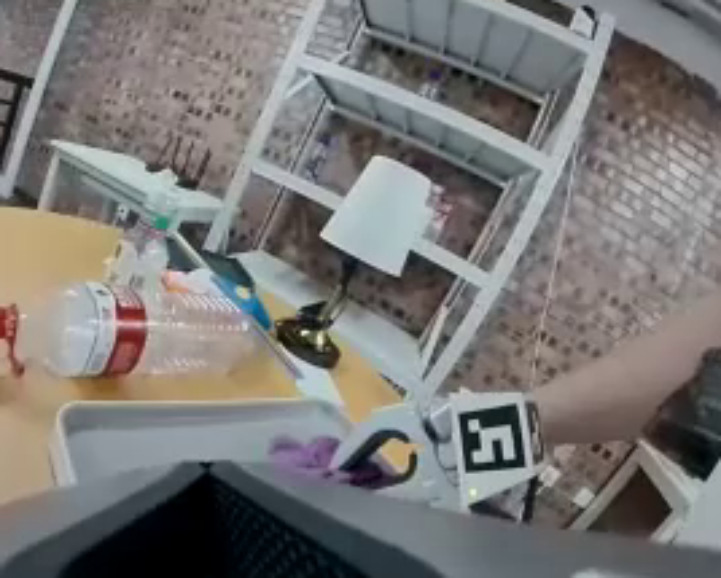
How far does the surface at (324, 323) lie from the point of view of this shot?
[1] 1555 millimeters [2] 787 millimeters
2
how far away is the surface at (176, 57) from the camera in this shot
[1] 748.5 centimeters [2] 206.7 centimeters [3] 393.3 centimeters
2
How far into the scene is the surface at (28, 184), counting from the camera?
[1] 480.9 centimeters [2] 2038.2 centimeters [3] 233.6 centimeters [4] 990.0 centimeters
3
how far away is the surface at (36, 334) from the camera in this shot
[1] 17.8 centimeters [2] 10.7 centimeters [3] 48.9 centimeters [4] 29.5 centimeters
4
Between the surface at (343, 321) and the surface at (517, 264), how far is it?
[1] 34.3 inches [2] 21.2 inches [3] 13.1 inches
1
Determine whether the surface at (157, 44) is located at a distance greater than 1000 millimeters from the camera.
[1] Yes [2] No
1
